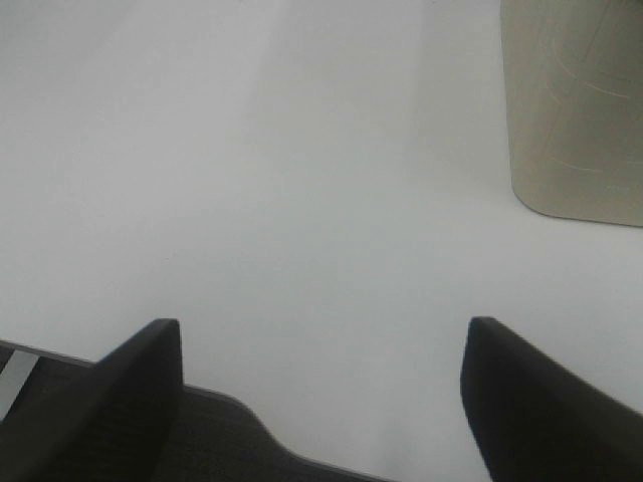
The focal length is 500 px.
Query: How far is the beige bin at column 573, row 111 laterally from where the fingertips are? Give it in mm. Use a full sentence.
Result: The left/right gap between the gripper fingers and the beige bin at column 573, row 111 measures 166 millimetres to the right.
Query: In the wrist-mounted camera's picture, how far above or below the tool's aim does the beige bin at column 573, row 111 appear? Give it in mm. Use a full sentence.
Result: On the wrist cam picture, the beige bin at column 573, row 111 is away from where the fingers aim, vertically, by 23 millimetres up.
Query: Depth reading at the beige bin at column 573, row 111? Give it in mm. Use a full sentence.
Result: From the lens, the beige bin at column 573, row 111 is about 325 millimetres away.
